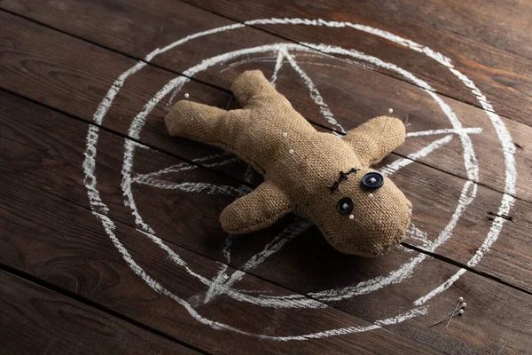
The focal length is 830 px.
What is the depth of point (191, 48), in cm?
59.8
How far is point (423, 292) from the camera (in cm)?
52.0
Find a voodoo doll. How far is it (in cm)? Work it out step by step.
Location: (303, 168)
Edge pixels: (177, 102), (408, 223)
Size in the image = sqrt((408 - 177)**2 + (223 - 102)**2) = 261 px
Real size ~ 16.0 cm
Depth = focal length * real size / size in the image = 830 * 16.0 / 261 = 50.9 cm
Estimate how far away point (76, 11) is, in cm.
61.1
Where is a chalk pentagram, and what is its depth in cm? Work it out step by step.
Location: (296, 228)
Edge pixels: (87, 182), (512, 168)
Size in the image = sqrt((512 - 87)**2 + (182 - 168)**2) = 425 px
Real size ~ 28.4 cm
Depth = focal length * real size / size in the image = 830 * 28.4 / 425 = 55.5 cm
